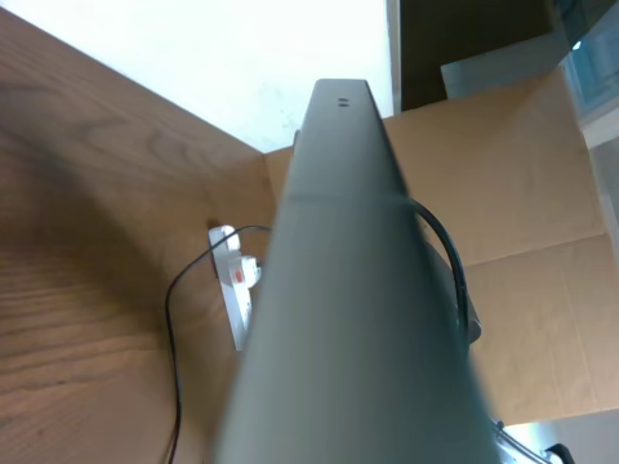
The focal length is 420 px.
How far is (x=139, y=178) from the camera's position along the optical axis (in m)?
0.562

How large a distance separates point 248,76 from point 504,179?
0.677 meters

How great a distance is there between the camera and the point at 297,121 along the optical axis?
97.8 cm

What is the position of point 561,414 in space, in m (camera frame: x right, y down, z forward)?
(0.622, 0.452, 0.976)

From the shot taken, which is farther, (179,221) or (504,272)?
(504,272)

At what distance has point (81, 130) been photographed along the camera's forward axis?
47.6 centimetres

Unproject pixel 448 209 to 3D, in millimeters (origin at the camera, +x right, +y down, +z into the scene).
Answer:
(354, -57, 1042)

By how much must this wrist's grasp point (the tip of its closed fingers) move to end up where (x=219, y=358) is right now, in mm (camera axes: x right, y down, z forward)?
(-141, 157, 548)

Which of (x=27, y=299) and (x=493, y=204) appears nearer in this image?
(x=27, y=299)

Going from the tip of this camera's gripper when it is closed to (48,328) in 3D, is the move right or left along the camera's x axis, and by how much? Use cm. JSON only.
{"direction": "left", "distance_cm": 22.7}

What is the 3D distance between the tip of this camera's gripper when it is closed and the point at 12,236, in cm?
36.5

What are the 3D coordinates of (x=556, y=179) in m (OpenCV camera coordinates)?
(0.603, -0.128, 0.972)

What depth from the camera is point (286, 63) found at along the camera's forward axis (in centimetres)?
67.1

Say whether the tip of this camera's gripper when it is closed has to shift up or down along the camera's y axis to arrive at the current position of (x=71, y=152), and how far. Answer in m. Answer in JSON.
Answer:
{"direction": "up", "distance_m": 0.116}

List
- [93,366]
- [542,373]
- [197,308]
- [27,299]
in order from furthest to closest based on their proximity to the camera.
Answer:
1. [542,373]
2. [197,308]
3. [93,366]
4. [27,299]

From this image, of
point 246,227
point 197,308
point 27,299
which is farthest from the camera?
point 246,227

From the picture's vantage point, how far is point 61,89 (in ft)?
1.516

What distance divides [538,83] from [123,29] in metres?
0.938

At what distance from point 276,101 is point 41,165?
0.488 metres

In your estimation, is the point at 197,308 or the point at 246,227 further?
the point at 246,227

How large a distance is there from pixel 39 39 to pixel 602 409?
1.278m

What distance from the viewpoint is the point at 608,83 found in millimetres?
3284

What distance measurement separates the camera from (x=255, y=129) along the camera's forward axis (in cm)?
96.0

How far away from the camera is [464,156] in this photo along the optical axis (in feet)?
3.393

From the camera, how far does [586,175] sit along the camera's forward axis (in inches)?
37.53

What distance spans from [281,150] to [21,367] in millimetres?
913

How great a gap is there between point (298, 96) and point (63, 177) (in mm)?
495
